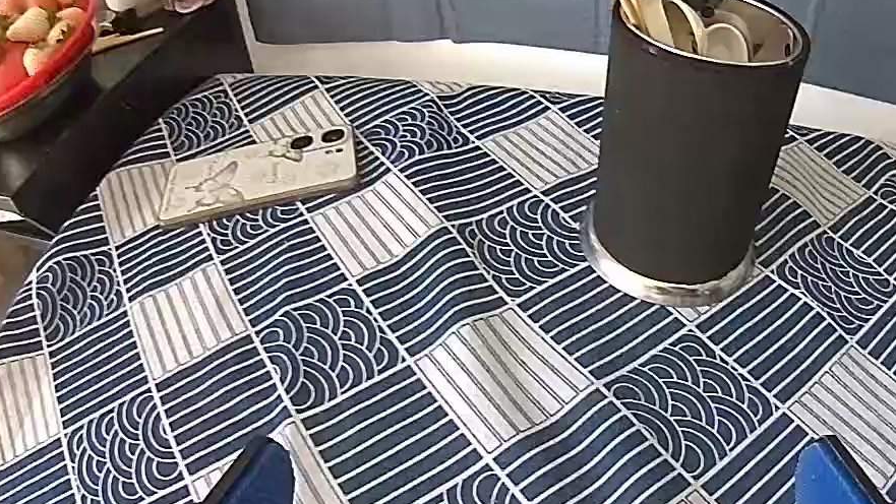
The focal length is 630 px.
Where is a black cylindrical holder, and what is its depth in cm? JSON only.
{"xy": [693, 154], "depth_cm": 30.8}
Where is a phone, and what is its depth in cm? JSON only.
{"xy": [259, 181], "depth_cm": 44.0}
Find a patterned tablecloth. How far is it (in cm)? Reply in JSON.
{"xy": [441, 418], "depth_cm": 32.3}
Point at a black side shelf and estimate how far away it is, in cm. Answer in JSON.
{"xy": [35, 133], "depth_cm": 40.7}
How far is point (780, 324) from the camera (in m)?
0.37
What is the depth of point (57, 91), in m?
0.40
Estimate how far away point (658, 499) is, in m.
0.29
